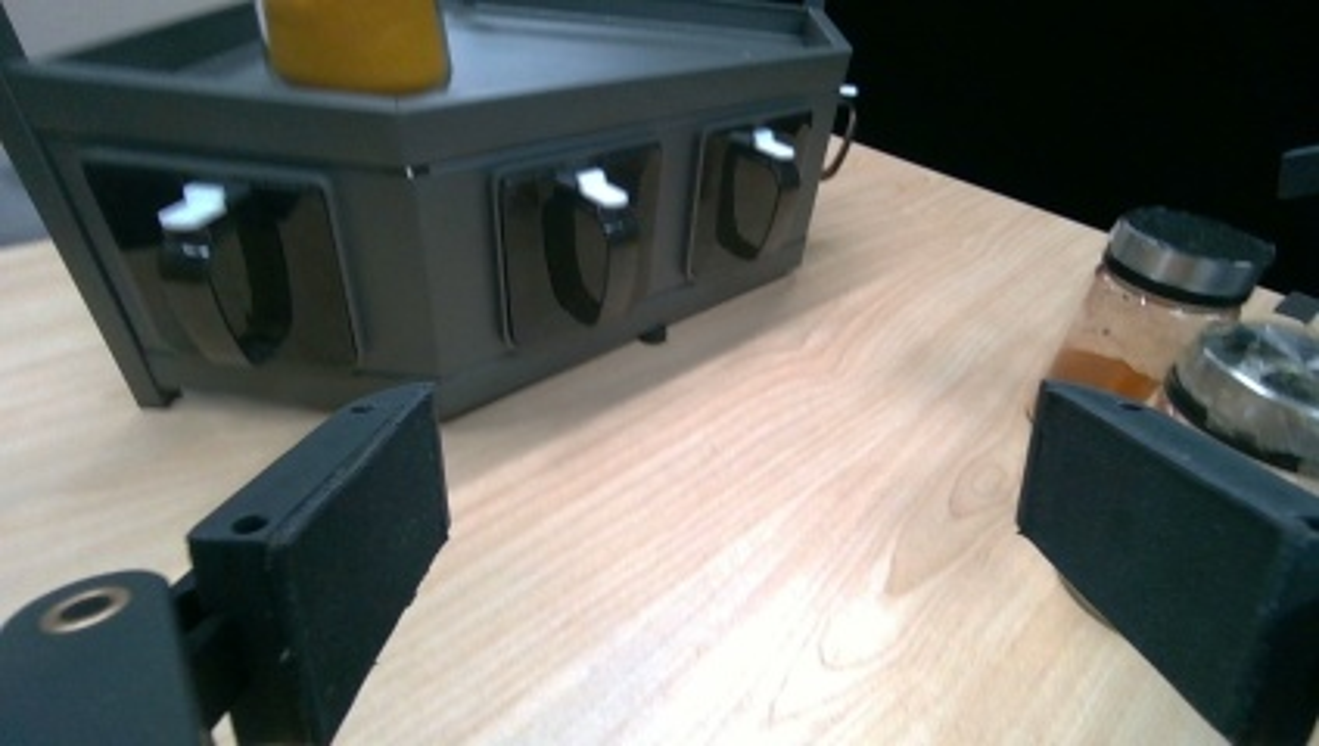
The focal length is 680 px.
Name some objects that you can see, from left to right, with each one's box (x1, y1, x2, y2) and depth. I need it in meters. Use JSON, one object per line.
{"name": "yellow container", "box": [258, 0, 451, 93], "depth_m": 0.223}
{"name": "glass spice jar", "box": [1045, 208, 1275, 401], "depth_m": 0.271}
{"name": "glass spice jar", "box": [1157, 320, 1319, 491], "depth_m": 0.193}

